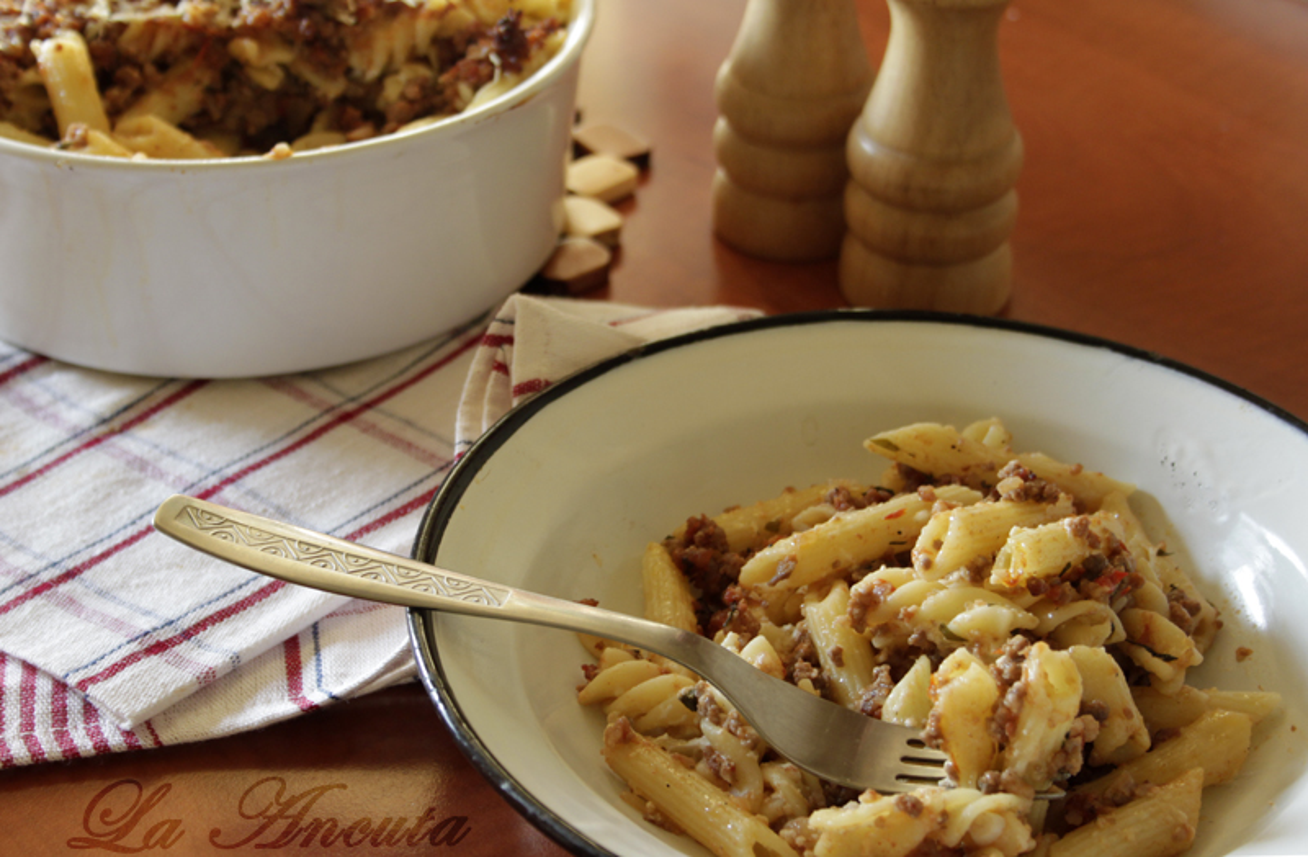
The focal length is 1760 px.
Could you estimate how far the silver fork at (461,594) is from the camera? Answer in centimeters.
36.3
